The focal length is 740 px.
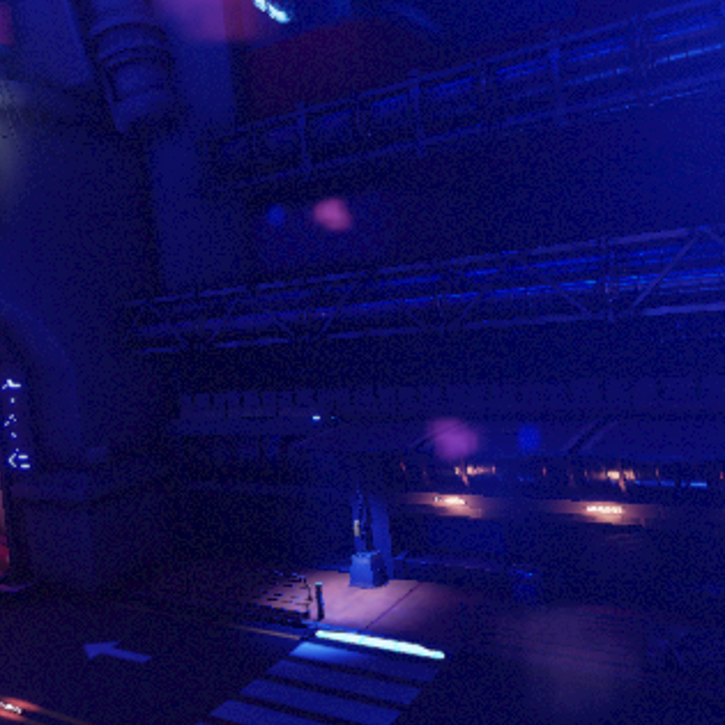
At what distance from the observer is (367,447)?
20665mm

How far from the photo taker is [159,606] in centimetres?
2665

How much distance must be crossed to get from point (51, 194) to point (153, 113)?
4.90 metres

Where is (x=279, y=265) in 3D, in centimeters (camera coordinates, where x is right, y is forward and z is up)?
(-346, 3111, 417)

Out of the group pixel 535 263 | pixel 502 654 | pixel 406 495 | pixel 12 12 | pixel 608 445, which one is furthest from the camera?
pixel 12 12

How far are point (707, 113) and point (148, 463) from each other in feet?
92.1

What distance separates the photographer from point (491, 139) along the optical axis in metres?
25.1

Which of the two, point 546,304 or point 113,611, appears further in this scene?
point 113,611

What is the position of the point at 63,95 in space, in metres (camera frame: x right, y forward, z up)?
(-11.17, 27.30, 10.06)

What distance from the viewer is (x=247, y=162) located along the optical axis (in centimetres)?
3012

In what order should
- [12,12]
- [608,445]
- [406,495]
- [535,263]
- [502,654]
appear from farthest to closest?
[12,12]
[406,495]
[535,263]
[502,654]
[608,445]

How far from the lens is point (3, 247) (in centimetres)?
2567

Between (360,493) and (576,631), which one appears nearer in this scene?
(576,631)

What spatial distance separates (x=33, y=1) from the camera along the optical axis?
27.4 meters

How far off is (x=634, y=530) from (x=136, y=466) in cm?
1869

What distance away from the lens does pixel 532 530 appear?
924 inches

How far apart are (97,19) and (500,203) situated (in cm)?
1834

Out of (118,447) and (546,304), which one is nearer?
(546,304)

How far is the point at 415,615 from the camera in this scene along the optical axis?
2292cm

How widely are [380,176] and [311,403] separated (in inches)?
382

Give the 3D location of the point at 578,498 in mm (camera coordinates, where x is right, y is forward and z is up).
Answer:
(6504, 22173, -3996)

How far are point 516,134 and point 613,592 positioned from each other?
15.1m

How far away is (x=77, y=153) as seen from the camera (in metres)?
27.5
